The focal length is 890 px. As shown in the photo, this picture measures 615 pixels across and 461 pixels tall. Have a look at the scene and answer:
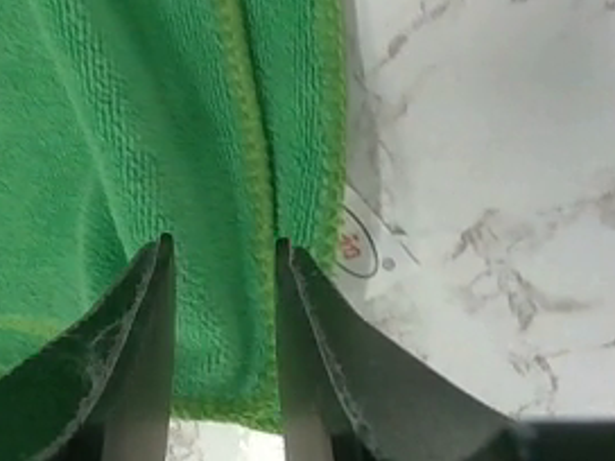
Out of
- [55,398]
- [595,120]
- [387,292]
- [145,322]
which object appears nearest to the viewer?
[55,398]

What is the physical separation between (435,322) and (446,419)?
0.418 feet

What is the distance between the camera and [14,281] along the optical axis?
0.740ft

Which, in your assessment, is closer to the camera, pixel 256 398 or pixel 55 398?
pixel 55 398

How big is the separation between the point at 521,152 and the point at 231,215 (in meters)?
0.061

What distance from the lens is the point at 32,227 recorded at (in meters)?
0.216

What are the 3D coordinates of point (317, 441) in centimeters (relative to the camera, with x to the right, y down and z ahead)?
(0.1, 2.0, 8.9)

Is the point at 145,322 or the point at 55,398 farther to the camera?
the point at 145,322

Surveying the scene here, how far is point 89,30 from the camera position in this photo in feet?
0.563

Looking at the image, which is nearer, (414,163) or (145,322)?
(145,322)

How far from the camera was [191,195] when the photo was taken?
18.5cm

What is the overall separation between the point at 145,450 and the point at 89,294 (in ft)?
0.358

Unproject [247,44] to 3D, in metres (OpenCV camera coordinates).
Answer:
(-0.013, -0.039, 0.183)

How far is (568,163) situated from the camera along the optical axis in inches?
7.21

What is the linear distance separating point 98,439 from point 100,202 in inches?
5.19

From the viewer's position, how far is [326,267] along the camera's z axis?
0.196 metres

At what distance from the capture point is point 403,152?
191mm

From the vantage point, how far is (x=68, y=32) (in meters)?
0.176

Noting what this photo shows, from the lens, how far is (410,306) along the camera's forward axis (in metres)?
0.207

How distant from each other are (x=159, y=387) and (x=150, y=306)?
0.015 metres

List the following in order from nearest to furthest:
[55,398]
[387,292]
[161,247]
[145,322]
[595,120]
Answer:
1. [55,398]
2. [145,322]
3. [161,247]
4. [595,120]
5. [387,292]

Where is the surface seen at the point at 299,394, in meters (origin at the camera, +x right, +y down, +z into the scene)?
(-0.001, 0.020, 0.112)

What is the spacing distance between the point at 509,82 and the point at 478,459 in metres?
0.145
